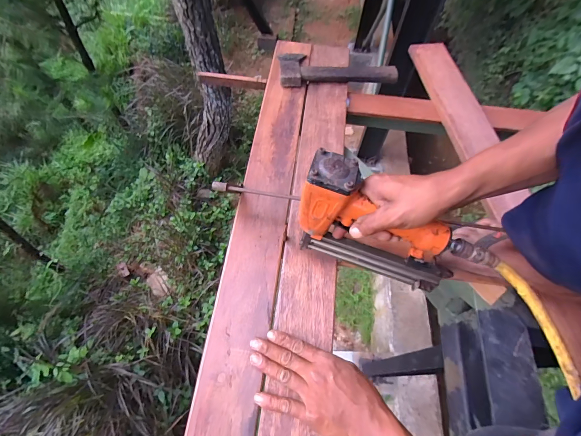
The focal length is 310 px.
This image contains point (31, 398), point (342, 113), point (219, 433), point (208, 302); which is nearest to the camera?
point (219, 433)

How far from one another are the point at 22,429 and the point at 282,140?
227.1 centimetres

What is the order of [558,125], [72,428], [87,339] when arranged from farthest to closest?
[87,339] > [72,428] > [558,125]

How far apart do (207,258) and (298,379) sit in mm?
2534

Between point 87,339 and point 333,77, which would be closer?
point 333,77

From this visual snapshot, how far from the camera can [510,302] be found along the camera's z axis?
513mm

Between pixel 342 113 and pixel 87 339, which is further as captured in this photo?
pixel 87 339

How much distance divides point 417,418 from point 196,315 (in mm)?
1739

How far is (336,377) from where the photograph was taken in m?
0.397

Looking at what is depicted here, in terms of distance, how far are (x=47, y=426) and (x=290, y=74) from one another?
2253 millimetres

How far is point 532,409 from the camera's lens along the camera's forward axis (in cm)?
44.2

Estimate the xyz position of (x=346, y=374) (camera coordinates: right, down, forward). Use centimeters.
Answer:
(7.3, 20.2, 40.1)

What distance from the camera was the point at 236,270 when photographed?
0.486 metres

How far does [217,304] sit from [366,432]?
25.2 centimetres

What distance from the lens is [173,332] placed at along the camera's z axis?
2.351 metres

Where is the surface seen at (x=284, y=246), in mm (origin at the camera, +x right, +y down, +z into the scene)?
(-10, 47, 514)

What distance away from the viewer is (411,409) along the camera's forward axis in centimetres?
212.0

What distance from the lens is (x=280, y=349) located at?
0.422 meters

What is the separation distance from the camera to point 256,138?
0.626 m

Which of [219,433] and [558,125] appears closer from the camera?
[558,125]

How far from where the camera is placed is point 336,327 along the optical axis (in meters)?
2.781

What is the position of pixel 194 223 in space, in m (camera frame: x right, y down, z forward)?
(-0.884, 0.053, 2.854)

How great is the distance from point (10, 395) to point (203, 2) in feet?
8.734
